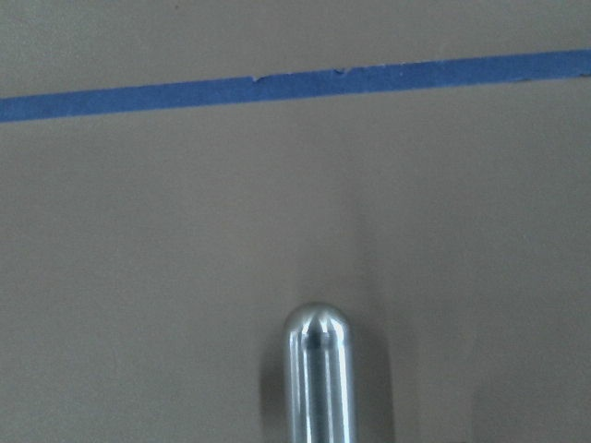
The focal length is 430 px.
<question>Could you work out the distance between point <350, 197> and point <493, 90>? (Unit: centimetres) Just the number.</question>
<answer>6.4</answer>
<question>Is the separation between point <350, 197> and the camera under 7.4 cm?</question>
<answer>No.</answer>
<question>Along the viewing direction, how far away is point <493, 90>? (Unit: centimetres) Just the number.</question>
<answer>15.5</answer>
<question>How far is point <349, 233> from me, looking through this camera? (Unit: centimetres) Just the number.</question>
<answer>16.1</answer>
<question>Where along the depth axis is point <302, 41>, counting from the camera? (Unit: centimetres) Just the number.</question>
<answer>16.2</answer>
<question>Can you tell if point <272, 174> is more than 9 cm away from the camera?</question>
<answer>Yes.</answer>
